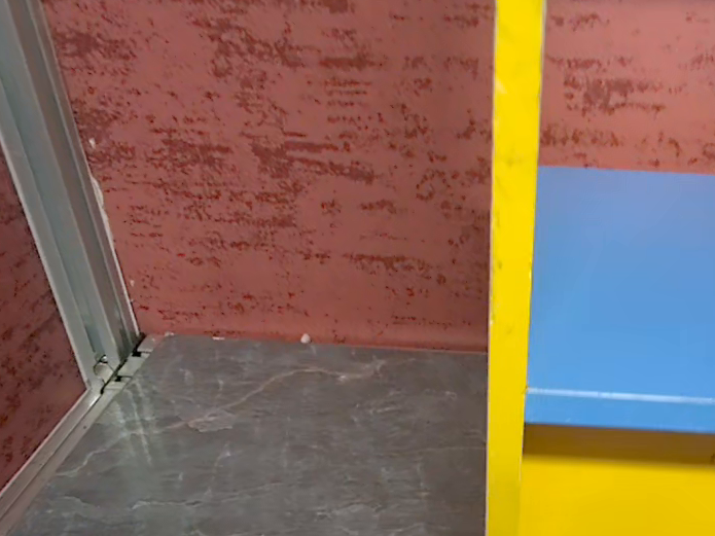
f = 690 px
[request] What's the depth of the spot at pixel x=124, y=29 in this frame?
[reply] Roughly 49.1 centimeters.
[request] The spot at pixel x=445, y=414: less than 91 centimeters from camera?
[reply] Yes
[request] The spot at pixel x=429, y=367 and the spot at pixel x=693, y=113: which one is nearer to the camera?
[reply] The spot at pixel x=693, y=113.
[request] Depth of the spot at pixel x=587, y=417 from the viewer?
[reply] Estimated at 21.1 centimeters.
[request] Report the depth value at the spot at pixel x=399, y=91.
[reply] That's 46.2 centimeters.
